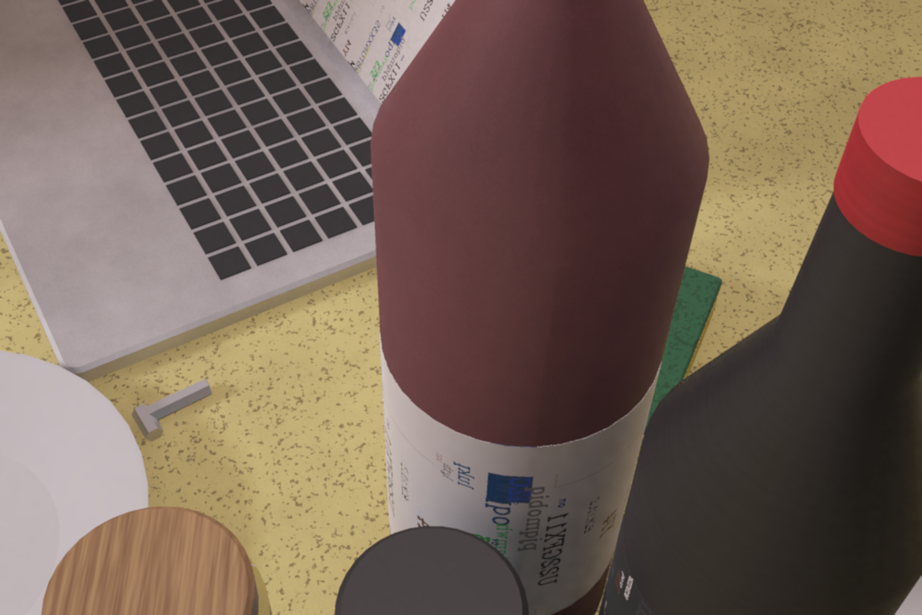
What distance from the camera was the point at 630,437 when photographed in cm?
36.3

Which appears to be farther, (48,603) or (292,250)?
(292,250)

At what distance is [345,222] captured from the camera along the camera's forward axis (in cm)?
59.0

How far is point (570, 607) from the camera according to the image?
1.422ft

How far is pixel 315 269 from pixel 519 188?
0.310 m

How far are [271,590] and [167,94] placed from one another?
0.990ft

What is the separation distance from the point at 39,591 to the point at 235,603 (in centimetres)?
14.4

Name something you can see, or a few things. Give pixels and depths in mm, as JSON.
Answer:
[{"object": "hex key", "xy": [168, 407], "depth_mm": 525}]

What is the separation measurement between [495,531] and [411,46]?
32.0cm

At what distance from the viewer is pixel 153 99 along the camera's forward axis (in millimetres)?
649

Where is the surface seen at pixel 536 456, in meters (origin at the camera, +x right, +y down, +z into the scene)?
(0.022, 0.043, 0.342)

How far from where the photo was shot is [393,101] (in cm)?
29.9

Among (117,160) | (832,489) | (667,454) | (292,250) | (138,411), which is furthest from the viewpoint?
(117,160)

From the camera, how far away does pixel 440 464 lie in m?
0.360

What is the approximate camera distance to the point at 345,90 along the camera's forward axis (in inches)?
25.87

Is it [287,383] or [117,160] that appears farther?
[117,160]

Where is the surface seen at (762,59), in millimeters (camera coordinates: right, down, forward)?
(179, -148, 702)

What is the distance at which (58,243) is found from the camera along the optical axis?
57.9cm
